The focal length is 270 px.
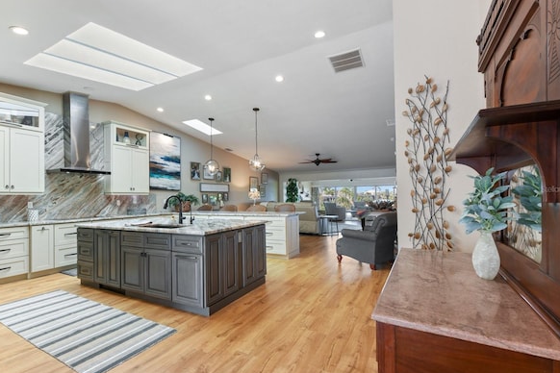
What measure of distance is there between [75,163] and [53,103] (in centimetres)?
121

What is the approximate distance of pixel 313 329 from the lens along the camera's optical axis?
2.54 m

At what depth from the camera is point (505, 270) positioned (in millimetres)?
1177

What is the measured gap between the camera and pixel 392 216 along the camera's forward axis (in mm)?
4588

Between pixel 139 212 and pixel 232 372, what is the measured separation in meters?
5.56

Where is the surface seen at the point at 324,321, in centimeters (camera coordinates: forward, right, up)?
(270, 43, -133)

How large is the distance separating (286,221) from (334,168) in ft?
22.7

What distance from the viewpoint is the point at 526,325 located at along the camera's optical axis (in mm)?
738

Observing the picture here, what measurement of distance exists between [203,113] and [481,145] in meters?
6.44

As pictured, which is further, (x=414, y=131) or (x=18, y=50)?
(x=18, y=50)

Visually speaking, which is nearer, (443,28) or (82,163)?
(443,28)

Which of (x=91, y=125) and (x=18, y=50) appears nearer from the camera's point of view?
(x=18, y=50)

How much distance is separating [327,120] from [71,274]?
20.0ft

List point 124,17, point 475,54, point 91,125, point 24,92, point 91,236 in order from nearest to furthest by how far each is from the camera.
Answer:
point 475,54 → point 124,17 → point 91,236 → point 24,92 → point 91,125

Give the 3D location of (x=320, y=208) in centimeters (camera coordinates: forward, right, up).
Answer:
(1370, 201, -108)

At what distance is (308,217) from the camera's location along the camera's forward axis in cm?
808

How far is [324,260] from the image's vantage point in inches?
207

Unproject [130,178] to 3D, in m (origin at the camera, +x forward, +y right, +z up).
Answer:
(6.01, -3.35, 0.18)

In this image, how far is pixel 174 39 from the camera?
3.57 m

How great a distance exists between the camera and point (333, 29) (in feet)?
11.8

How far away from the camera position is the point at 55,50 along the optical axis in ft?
12.4

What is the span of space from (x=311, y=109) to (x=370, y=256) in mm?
3520

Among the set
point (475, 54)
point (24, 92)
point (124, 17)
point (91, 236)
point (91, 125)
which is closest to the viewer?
point (475, 54)
